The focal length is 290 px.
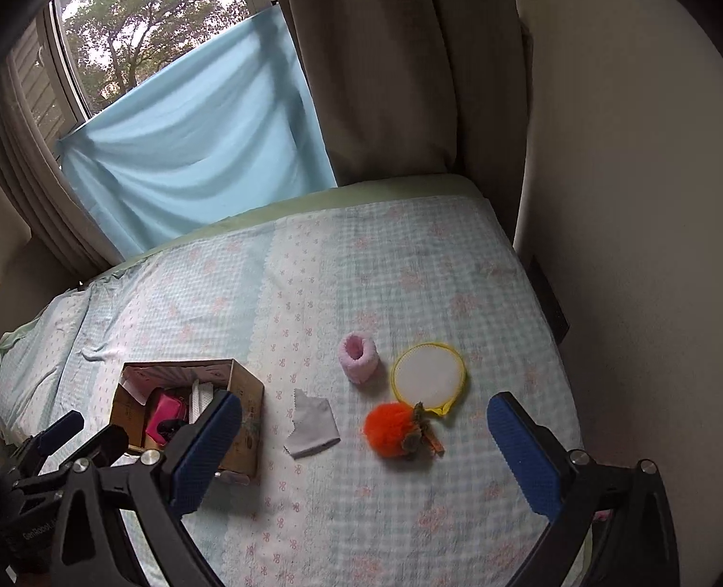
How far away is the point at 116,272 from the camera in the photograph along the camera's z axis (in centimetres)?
89.7

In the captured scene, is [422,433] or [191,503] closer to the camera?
[191,503]

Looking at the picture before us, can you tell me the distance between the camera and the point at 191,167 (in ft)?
3.005

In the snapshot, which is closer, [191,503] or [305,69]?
[191,503]

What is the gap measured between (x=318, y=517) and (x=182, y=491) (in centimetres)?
35.8

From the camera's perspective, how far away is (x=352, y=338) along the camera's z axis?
1.440 ft

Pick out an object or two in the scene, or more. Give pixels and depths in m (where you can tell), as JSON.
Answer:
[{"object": "wall", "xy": [647, 225]}, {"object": "orange fluffy pom-pom", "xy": [390, 431], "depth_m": 0.326}, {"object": "cardboard box", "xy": [246, 391], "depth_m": 0.410}, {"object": "pink fuzzy cuff", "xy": [360, 358], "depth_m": 0.434}]

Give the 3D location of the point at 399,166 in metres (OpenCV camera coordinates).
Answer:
(0.106, -0.364, 0.772)

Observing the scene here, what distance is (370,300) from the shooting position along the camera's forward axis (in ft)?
1.743

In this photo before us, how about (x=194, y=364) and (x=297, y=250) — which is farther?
(x=297, y=250)

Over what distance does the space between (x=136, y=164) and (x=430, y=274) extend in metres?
1.223

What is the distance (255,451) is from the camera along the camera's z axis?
0.384 m

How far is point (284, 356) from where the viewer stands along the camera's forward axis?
0.498m

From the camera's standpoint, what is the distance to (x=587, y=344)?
48.5 cm

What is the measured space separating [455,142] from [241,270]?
2.131 ft

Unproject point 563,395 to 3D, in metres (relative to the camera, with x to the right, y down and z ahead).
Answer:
(0.291, 0.140, 0.323)

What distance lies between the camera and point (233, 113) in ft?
2.587

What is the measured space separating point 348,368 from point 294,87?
880mm
